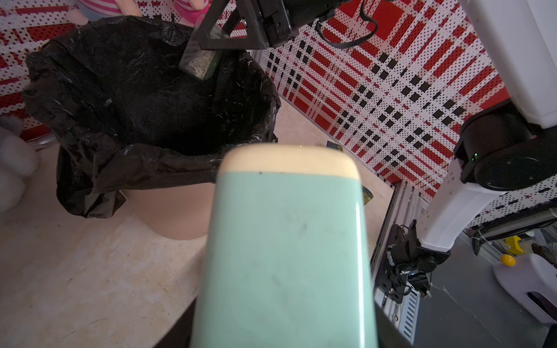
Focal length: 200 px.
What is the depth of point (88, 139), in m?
0.154
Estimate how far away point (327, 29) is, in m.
0.628
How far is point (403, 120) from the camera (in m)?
0.636
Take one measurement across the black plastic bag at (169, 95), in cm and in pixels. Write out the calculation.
Real span ~ 22.7 cm
Opposite edges: (55, 134), (258, 66)
Span in the image = sqrt((258 - 55)**2 + (134 - 66)**2) = 214 px
